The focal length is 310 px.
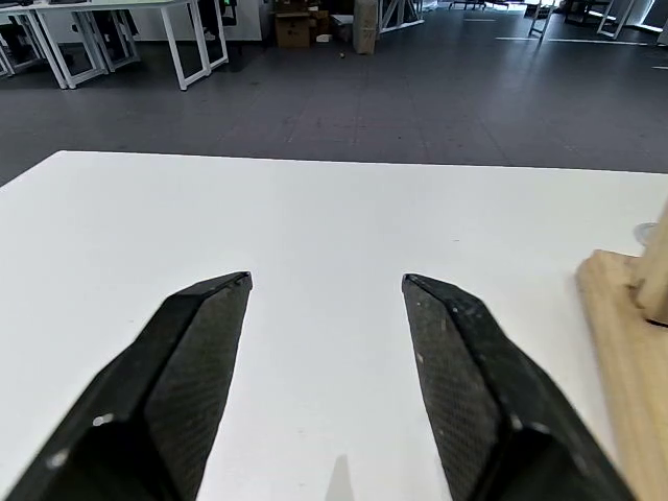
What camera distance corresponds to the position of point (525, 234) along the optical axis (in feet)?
0.96

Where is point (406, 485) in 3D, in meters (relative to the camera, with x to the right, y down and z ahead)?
(0.035, 0.108, 0.156)

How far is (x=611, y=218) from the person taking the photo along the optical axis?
31.0 centimetres

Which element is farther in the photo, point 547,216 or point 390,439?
point 547,216

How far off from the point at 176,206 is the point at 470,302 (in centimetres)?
33.7

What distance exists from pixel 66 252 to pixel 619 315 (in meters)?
0.43

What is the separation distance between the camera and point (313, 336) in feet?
0.71

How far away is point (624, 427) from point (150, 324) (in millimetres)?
216

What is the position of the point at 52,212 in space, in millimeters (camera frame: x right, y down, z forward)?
(-292, -57, 326)

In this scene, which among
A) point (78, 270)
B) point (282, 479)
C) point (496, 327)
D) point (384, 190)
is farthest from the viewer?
point (384, 190)

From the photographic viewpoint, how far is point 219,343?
0.08 meters

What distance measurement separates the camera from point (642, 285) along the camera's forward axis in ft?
0.67

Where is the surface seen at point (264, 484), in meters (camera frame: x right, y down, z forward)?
(-0.034, 0.106, 0.154)

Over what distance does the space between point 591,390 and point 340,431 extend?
0.495 ft

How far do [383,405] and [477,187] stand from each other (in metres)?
0.27

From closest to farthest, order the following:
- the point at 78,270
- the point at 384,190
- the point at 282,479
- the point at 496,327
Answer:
1. the point at 496,327
2. the point at 282,479
3. the point at 78,270
4. the point at 384,190

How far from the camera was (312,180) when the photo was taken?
0.37 metres

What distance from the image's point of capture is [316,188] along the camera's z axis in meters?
0.36

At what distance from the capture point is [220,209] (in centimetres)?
33.0

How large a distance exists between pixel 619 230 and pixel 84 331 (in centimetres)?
45.7

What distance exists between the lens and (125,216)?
320 mm

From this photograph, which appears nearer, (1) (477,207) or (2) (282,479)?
(2) (282,479)

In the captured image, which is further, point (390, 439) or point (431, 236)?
point (431, 236)
